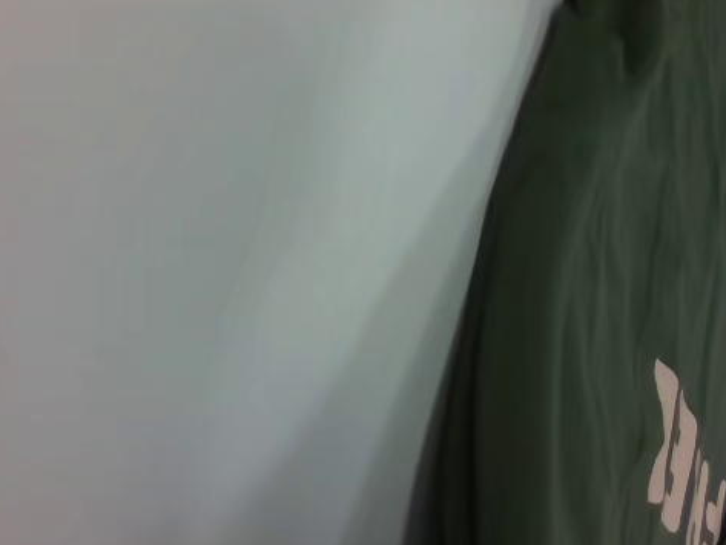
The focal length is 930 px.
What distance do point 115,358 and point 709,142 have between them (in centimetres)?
34.7

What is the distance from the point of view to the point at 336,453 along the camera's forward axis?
7.28 inches

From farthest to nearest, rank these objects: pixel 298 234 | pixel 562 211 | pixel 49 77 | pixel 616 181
pixel 616 181, pixel 562 211, pixel 298 234, pixel 49 77

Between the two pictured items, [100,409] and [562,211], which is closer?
[100,409]

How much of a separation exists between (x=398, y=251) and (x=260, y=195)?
1.95 inches

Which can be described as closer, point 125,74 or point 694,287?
point 125,74

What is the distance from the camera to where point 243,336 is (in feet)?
0.53

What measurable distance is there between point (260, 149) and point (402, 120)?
0.168 feet

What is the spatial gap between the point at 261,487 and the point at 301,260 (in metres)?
0.04

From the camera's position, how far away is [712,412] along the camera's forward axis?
0.43 metres

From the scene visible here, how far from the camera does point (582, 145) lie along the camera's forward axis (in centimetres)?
26.0

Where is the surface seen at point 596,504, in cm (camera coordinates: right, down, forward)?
(6.9, 6.9, 28.2)

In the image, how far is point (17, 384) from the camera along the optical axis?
12.1 cm

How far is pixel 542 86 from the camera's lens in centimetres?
26.8

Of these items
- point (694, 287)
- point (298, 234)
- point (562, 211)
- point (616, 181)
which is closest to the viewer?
point (298, 234)

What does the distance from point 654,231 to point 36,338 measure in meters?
0.27

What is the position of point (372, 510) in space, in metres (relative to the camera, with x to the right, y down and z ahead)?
(0.002, 0.050, 0.196)

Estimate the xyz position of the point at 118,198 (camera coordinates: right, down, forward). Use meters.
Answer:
(-0.036, -0.011, 0.136)

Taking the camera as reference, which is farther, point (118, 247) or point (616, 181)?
point (616, 181)

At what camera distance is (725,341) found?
0.45 meters

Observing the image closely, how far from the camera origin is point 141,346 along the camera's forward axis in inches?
5.51

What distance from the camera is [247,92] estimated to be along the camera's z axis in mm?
161

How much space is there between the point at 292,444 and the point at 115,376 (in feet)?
0.15
